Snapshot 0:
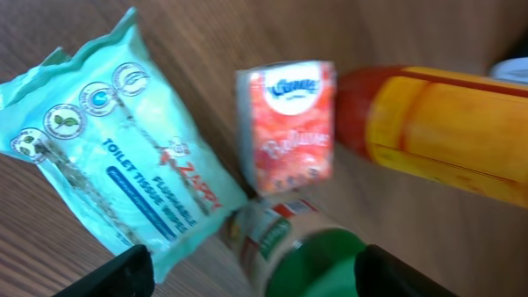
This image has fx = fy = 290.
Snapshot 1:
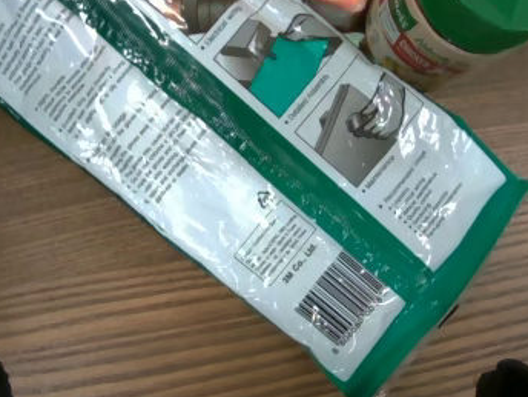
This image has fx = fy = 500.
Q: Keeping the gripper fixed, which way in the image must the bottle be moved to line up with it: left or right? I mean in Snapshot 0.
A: Left
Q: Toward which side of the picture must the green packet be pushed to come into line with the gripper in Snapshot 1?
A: Left
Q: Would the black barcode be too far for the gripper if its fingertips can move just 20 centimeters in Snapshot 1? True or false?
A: False
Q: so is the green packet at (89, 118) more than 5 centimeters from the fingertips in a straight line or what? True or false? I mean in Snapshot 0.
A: True
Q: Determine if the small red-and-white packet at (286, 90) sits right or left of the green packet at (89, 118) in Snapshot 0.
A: Right
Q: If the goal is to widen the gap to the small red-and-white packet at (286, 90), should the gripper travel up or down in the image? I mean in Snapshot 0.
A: Down
